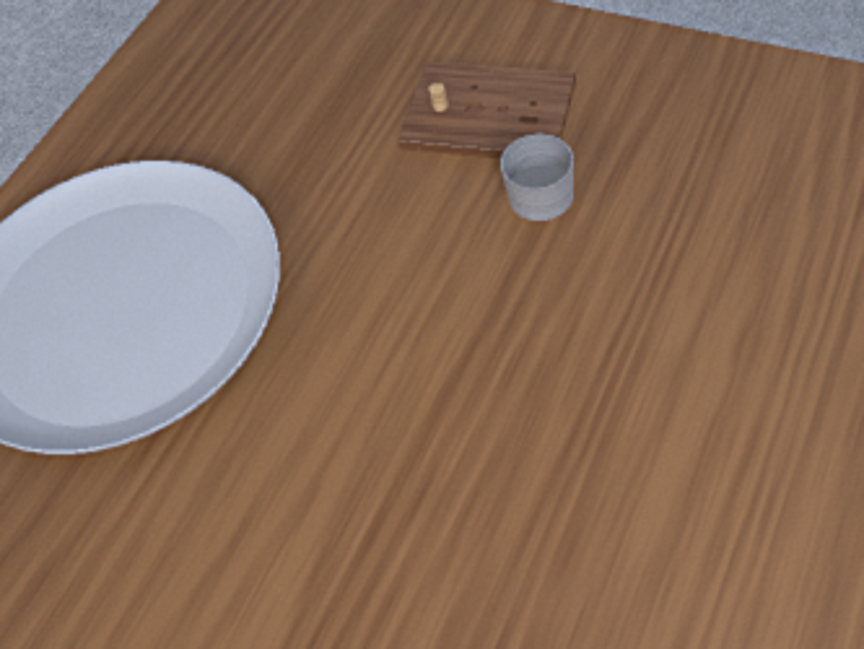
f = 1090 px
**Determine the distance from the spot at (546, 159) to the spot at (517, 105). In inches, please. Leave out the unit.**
2.4

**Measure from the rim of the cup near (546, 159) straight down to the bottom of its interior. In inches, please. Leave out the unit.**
1.1

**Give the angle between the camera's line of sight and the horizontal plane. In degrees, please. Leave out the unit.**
56

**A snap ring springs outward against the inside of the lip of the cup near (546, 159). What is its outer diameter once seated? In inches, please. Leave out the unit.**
1.8

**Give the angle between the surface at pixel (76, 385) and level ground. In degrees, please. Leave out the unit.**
0

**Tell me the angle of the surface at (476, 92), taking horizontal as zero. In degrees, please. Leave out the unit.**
1

